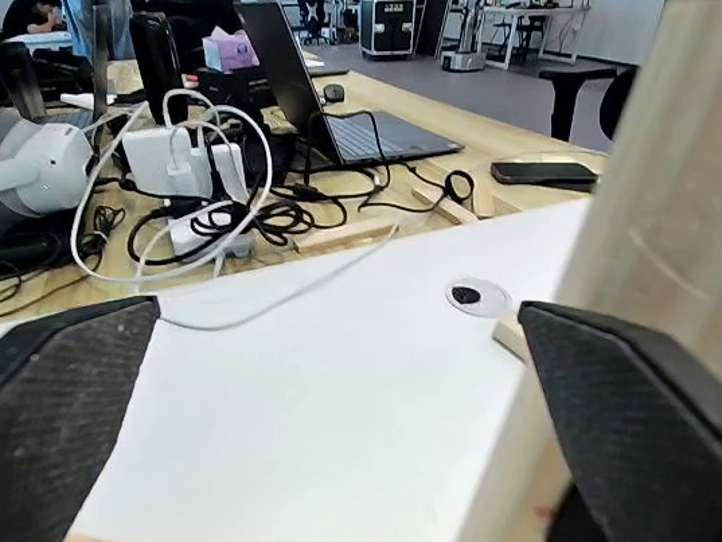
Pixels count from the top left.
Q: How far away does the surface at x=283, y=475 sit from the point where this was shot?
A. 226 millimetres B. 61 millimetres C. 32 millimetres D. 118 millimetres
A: A
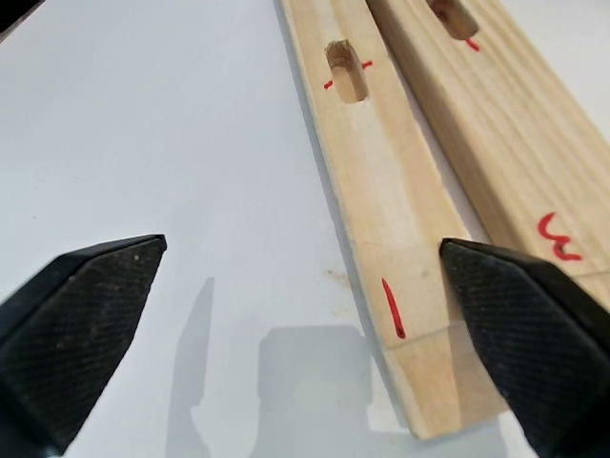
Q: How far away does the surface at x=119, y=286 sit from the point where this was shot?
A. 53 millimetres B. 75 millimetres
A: B
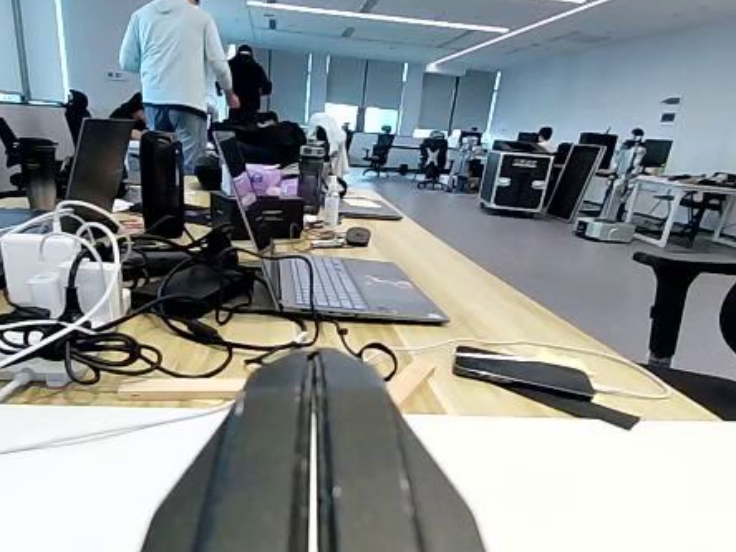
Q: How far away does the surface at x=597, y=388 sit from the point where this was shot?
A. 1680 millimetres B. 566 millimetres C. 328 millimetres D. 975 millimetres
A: B
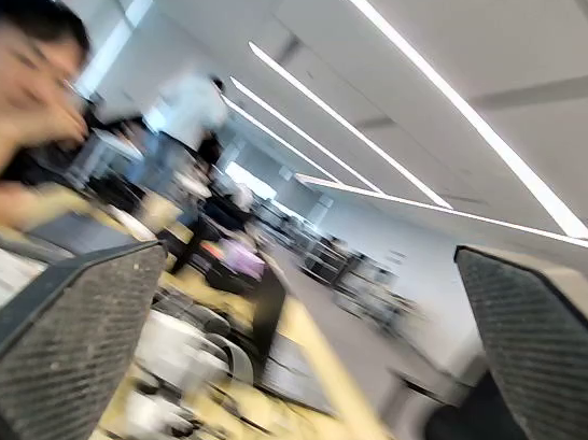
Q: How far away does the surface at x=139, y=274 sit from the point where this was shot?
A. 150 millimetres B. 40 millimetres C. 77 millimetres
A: C
